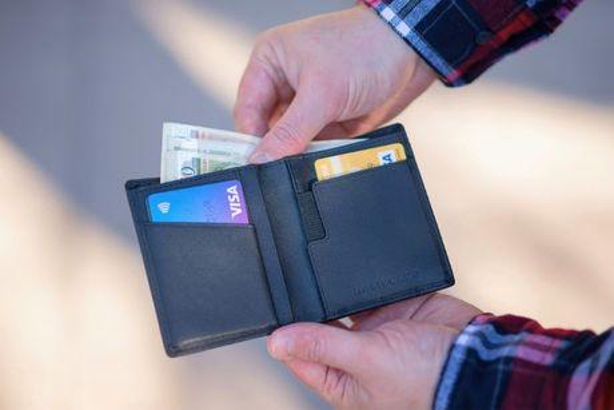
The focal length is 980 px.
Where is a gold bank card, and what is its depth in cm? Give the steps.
Location: (358, 160)
Edge pixels: (315, 170), (403, 151)
Apparent size = sqrt((403 - 315)^2 + (170 - 151)^2) = 90 px
Physical size ≈ 5.2 cm
Distance from the camera = focal length * physical size / apparent size = 980 * 5.2 / 90 = 56.6 cm
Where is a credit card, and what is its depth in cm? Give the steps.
Location: (200, 205)
Edge pixels: (148, 207), (244, 202)
Apparent size = sqrt((244 - 148)^2 + (207 - 202)^2) = 96 px
Physical size ≈ 5.3 cm
Distance from the camera = focal length * physical size / apparent size = 980 * 5.3 / 96 = 54.1 cm
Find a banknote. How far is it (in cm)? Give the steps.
Location: (212, 150)
Edge pixels: (162, 152), (358, 140)
Apparent size = sqrt((358 - 162)^2 + (152 - 140)^2) = 196 px
Physical size ≈ 11.6 cm
Distance from the camera = focal length * physical size / apparent size = 980 * 11.6 / 196 = 58.0 cm
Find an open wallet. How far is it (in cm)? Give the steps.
Location: (291, 247)
Edge pixels: (150, 279), (433, 215)
Apparent size = sqrt((433 - 150)^2 + (279 - 215)^2) = 290 px
Physical size ≈ 16.2 cm
Distance from the camera = focal length * physical size / apparent size = 980 * 16.2 / 290 = 54.7 cm
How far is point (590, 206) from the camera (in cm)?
77.4
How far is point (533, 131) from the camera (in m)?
0.806
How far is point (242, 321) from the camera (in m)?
0.531
